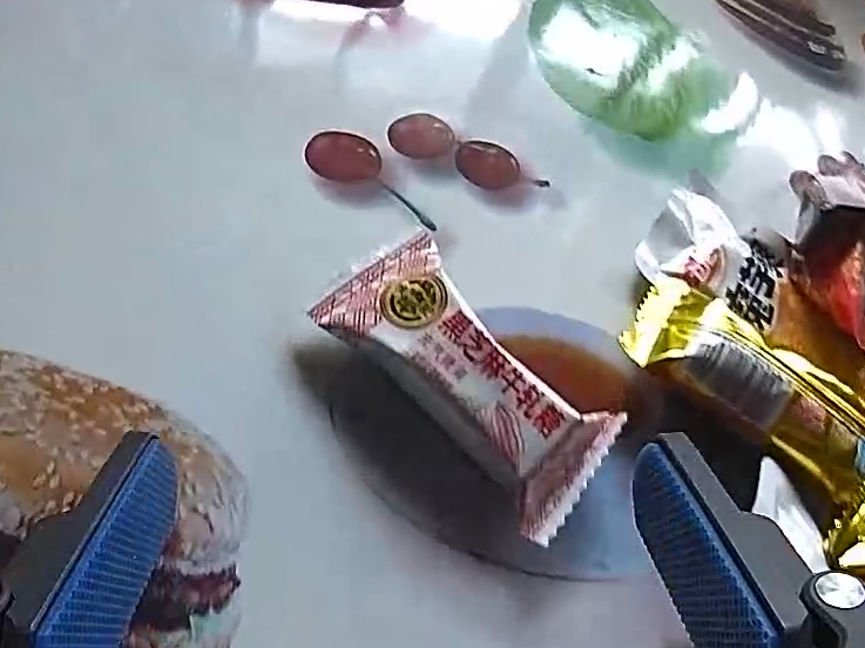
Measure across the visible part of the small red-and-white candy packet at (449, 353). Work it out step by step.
Real size ≈ 7.1 cm
Edges: (362, 264), (583, 490)
Size in pixels = √((583 − 362)² + (490 − 264)²) = 316 px
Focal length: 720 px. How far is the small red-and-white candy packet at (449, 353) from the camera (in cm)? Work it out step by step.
Depth = focal length × real size / size in pixels = 720 × 7.1 / 316 = 16.2 cm
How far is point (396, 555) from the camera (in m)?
0.144
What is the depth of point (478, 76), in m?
0.226
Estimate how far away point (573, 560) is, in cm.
15.1
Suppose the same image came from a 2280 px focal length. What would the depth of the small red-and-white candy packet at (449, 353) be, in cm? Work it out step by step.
Depth = focal length × real size / size in pixels = 2280 × 7.1 / 316 = 51.2 cm
